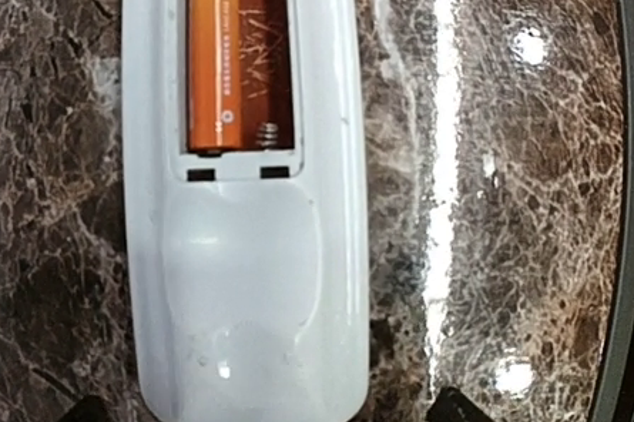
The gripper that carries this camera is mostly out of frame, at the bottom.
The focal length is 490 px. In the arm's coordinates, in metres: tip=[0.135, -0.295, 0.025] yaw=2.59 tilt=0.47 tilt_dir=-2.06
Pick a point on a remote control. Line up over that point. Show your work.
Remote control: pixel (244, 274)
Where the gripper would land: (271, 421)
Offset right in the picture ≈ -0.005 m
Offset up in the picture ≈ 0.032 m
Picture right, in the arm's axes = (cos(yaw), sin(yaw)) = (cos(2.59), sin(2.59)) = (-0.852, 0.524)
Picture up, in the arm's axes = (-sin(yaw), cos(yaw)) = (-0.524, -0.852)
Move = offset right * picture right + offset up * picture up = -0.005 * (-0.852, 0.524) + 0.032 * (-0.524, -0.852) = (-0.013, -0.030) m
Target = tip + move = (0.135, -0.295) + (-0.013, -0.030) = (0.122, -0.325) m
Distance to move = sqrt((-0.013)^2 + (-0.030)^2) = 0.033 m
Lined up already (within 0.02 m)? 0.033 >= 0.02, so no
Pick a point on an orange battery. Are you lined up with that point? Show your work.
Orange battery: pixel (217, 46)
Where the gripper would land: (271, 421)
Offset right in the picture ≈ -0.009 m
Offset up in the picture ≈ 0.076 m
Picture right, in the arm's axes = (cos(yaw), sin(yaw)) = (cos(2.59), sin(2.59)) = (-0.852, 0.524)
Picture up, in the arm's axes = (-sin(yaw), cos(yaw)) = (-0.524, -0.852)
Move = offset right * picture right + offset up * picture up = -0.009 * (-0.852, 0.524) + 0.076 * (-0.524, -0.852) = (-0.032, -0.069) m
Target = tip + move = (0.135, -0.295) + (-0.032, -0.069) = (0.103, -0.364) m
Distance to move = sqrt((-0.032)^2 + (-0.069)^2) = 0.076 m
Lined up (within 0.02 m)? 0.076 >= 0.02, so no
